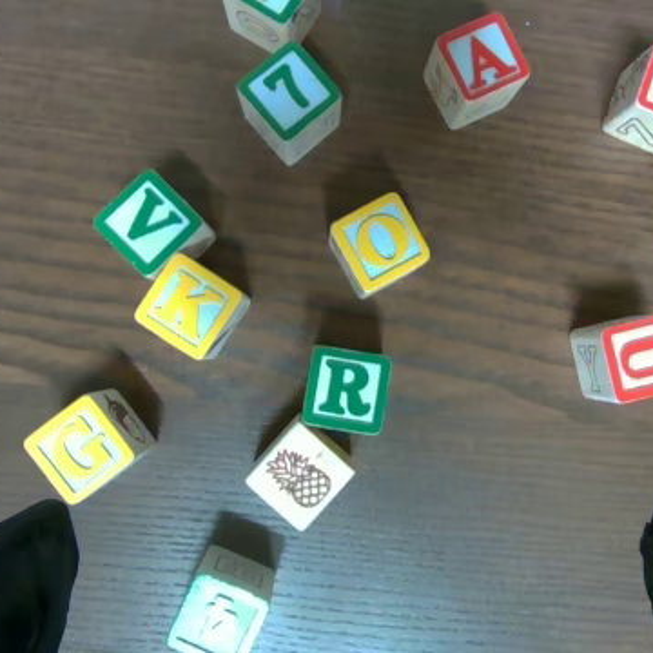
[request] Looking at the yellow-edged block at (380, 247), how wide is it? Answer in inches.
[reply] I'd estimate 1.3 inches.
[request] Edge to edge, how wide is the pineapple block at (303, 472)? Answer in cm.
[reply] Around 3.0 centimetres, I'd say.
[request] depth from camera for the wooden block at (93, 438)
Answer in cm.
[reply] 21.4 centimetres, roughly.
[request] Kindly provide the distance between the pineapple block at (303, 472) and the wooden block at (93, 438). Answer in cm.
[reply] ~7.8 centimetres
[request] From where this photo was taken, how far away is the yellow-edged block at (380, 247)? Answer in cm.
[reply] Roughly 22.4 centimetres.
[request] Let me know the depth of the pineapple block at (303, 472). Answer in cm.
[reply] Approximately 21.8 centimetres.
